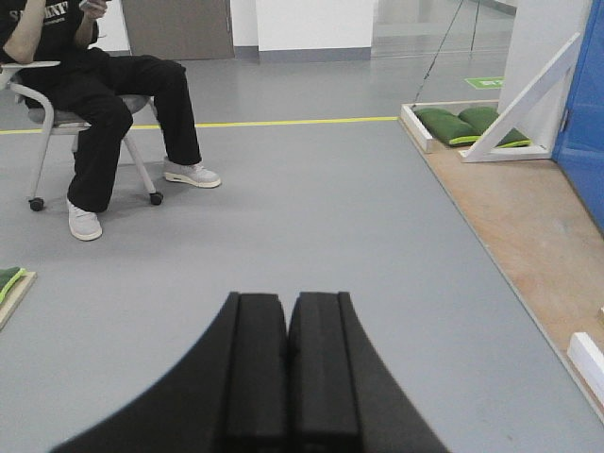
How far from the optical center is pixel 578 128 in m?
1.94

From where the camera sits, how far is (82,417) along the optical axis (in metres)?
1.11

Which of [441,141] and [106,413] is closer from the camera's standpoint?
[106,413]

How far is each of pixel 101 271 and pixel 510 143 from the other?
6.247ft

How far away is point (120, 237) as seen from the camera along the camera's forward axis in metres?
1.79

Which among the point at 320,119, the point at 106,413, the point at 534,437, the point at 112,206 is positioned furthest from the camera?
the point at 320,119

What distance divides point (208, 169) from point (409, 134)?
1097mm

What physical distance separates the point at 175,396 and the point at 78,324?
1.46 m

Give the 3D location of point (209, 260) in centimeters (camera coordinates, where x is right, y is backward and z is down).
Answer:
(-28.2, -162.9, 19.4)

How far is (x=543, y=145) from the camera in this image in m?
2.22

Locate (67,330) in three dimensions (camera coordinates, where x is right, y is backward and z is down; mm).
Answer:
(-644, -1363, 364)

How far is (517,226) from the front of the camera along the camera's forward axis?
68.06 inches

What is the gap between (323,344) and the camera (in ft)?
0.35

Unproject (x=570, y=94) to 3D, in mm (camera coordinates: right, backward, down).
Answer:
(1209, -2027, -476)

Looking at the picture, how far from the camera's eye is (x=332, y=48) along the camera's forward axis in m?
3.96

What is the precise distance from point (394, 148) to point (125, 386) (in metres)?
1.71

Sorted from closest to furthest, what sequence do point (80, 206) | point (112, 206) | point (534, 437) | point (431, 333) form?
point (534, 437)
point (431, 333)
point (80, 206)
point (112, 206)

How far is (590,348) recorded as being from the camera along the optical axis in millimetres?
1119

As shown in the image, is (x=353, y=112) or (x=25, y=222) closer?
(x=25, y=222)

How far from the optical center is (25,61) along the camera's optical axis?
155.0 centimetres

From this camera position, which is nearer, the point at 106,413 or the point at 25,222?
the point at 106,413

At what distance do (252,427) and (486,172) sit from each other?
7.253 feet
